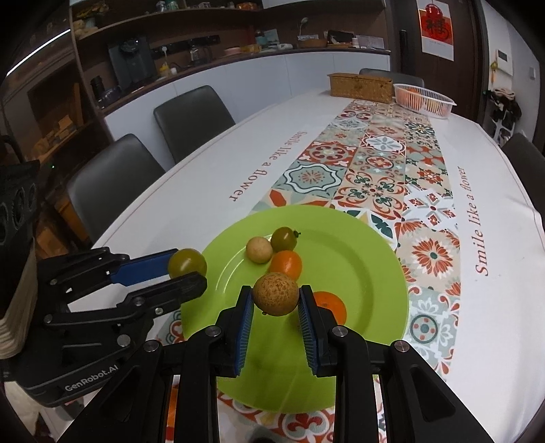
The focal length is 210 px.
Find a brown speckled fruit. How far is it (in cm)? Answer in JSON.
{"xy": [275, 291], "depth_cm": 10.3}
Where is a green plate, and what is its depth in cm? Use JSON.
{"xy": [347, 260], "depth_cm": 20.4}
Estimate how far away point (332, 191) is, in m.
0.290
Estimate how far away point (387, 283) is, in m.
0.169
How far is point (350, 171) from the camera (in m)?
0.317
